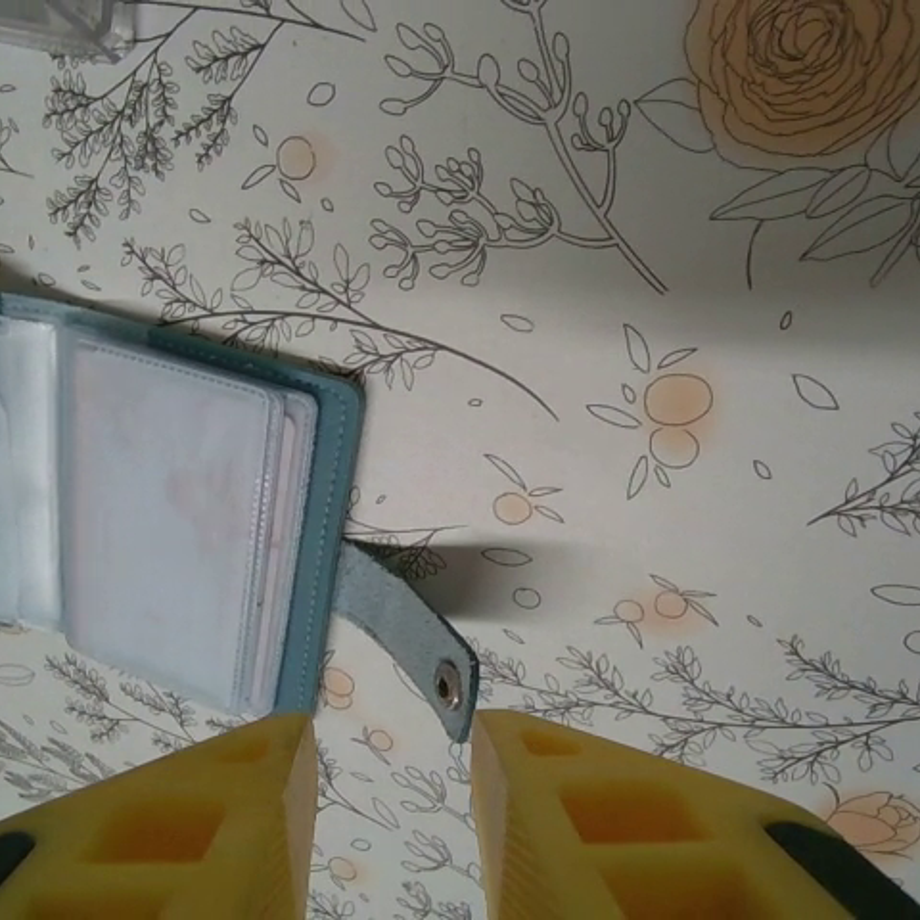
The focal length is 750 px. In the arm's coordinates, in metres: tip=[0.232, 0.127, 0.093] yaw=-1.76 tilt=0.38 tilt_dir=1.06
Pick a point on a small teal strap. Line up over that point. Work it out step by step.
Small teal strap: at (376, 602)
Where the gripper would land: (521, 504)
Error right in the picture ≈ -0.033 m
Error up in the picture ≈ -0.028 m
Picture right, in the arm's axes = (cos(yaw), sin(yaw)) = (cos(-1.76), sin(-1.76)) = (-0.188, -0.982)
Picture up, in the arm's axes = (-sin(yaw), cos(yaw)) = (0.982, -0.188)
Move = error right × picture right + error up × picture up = -0.033 × (-0.188, -0.982) + (-0.028) × (0.982, -0.188) = (-0.021, 0.038) m
Goal = tip + move = (0.232, 0.127) + (-0.021, 0.038) = (0.211, 0.165) m
Length of the move = √((-0.021)² + 0.038²) = 0.043 m
Lined up before the move (within 0.02 m)? 0.043 ≥ 0.02, so no
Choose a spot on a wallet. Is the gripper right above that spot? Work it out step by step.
Wallet: at (117, 483)
Where the gripper would land: (521, 504)
Error right in the picture ≈ -0.101 m
Error up in the picture ≈ -0.002 m
Picture right, in the arm's axes = (cos(yaw), sin(yaw)) = (cos(-1.76), sin(-1.76)) = (-0.188, -0.982)
Picture up, in the arm's axes = (-sin(yaw), cos(yaw)) = (0.982, -0.188)
Move = error right × picture right + error up × picture up = -0.101 × (-0.188, -0.982) + (-0.002) × (0.982, -0.188) = (0.017, 0.100) m
Goal = tip + move = (0.232, 0.127) + (0.017, 0.100) = (0.249, 0.227) m
Length of the move = √(0.017² + 0.100²) = 0.101 m
Lined up (within 0.02 m)? 0.101 ≥ 0.02, so no
